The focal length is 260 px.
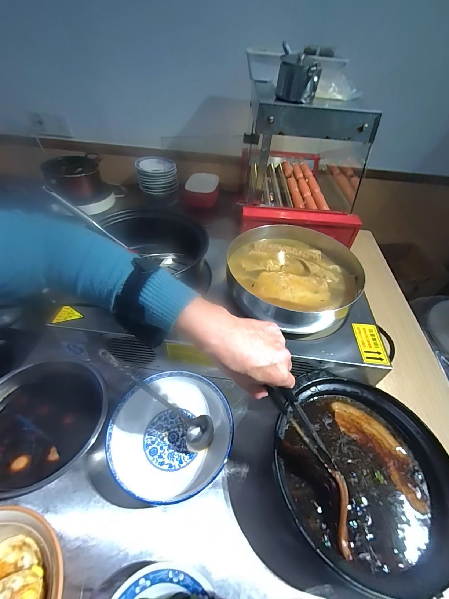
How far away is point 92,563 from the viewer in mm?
395

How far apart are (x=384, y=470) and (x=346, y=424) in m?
0.085

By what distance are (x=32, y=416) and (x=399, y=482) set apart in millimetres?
645

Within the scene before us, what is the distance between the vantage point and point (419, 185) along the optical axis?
1.109 metres

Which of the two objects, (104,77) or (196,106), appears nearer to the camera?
(104,77)

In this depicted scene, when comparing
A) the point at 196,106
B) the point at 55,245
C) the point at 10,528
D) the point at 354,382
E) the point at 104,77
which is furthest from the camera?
the point at 196,106

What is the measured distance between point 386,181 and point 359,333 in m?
0.874

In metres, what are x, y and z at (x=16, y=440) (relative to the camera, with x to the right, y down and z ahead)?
(-0.358, 0.243, 0.455)

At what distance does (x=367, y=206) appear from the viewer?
3.879 ft

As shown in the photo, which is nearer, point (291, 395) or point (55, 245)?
point (55, 245)

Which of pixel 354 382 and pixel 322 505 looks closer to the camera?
pixel 322 505

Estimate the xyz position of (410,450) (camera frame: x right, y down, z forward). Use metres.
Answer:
(0.326, 0.266, 0.465)

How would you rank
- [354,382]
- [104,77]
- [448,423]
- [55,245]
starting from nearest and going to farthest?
[55,245], [354,382], [448,423], [104,77]

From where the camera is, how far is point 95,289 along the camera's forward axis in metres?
0.300

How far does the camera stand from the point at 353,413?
0.506 meters

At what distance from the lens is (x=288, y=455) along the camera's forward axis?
0.450 metres

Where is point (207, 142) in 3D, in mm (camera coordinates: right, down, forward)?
(-77, -704, 1191)

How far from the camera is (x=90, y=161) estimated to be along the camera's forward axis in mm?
1094

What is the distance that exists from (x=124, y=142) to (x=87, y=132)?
6.12 inches

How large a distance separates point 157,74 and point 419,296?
1309 mm

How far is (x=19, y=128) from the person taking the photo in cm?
120.1

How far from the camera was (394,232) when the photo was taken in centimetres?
126.9

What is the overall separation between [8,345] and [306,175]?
1.752 m
